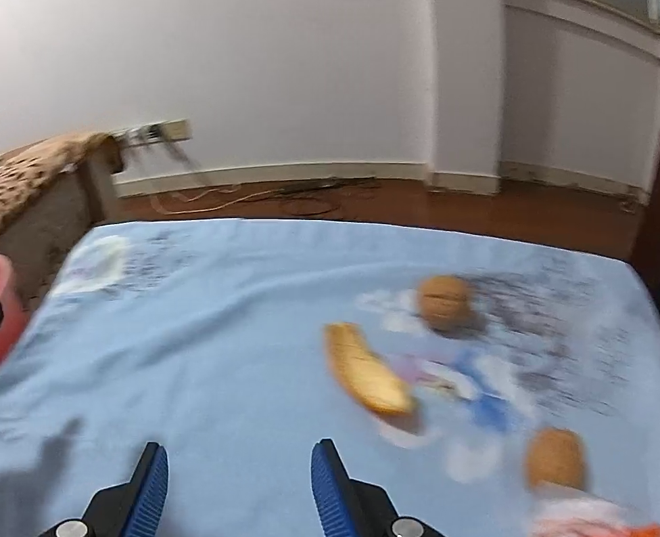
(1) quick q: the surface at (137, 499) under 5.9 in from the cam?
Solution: yes
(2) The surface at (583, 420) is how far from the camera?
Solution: The depth is 208 mm.
